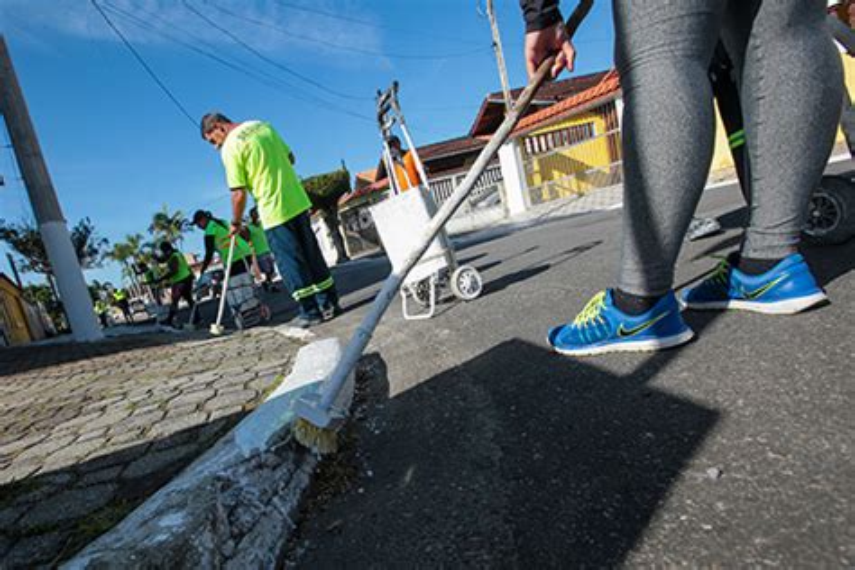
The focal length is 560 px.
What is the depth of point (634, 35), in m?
1.025
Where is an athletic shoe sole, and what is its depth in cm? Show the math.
Position in the image: (632, 345)
Edge pixels: (552, 349), (693, 336)
Span in pixels = √((693 - 552)² + (349 - 336)²) = 142 px
Real span ≈ 27.6 cm
Depth = focal length × real span / span in pixels = 560 × 27.6 / 142 = 108.8 cm
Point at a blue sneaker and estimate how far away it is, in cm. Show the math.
Position in the image: (621, 329)
Edge pixels: (549, 334), (684, 323)
Span in pixels = √((684 - 549)² + (334 - 323)²) = 135 px
Real span ≈ 27.2 cm
Depth = focal length × real span / span in pixels = 560 × 27.2 / 135 = 112.8 cm
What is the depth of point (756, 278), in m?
1.114
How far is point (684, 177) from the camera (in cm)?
101.8
